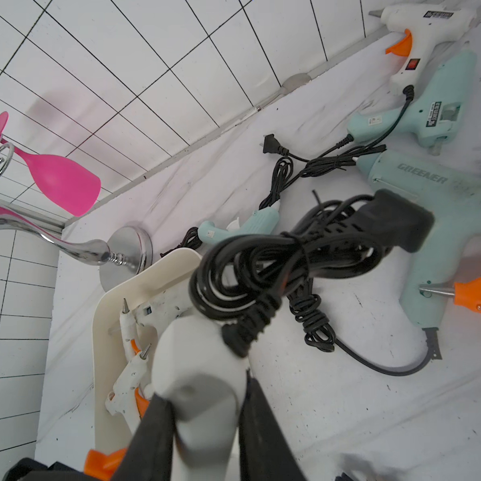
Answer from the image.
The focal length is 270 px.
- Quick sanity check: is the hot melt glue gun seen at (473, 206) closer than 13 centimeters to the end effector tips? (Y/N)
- N
